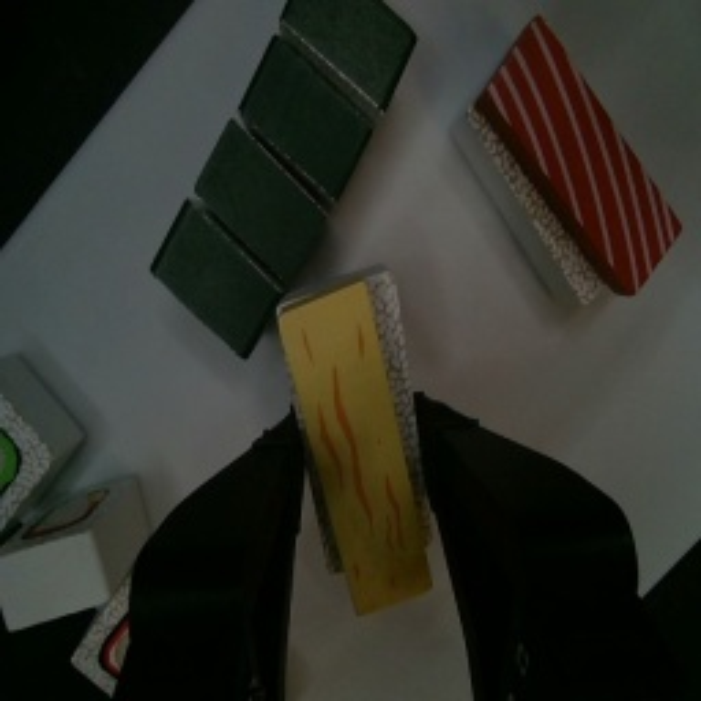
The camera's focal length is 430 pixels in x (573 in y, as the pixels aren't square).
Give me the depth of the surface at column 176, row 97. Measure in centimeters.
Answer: Approx. 14.8 centimeters
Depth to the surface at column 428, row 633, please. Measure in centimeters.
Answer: Approx. 17.2 centimeters
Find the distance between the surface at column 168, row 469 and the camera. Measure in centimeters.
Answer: Approx. 16.6 centimeters
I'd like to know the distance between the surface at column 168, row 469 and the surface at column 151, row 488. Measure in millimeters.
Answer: Approx. 9 millimeters
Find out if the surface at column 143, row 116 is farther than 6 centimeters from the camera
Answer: Yes
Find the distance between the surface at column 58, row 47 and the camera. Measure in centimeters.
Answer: Approx. 14.7 centimeters
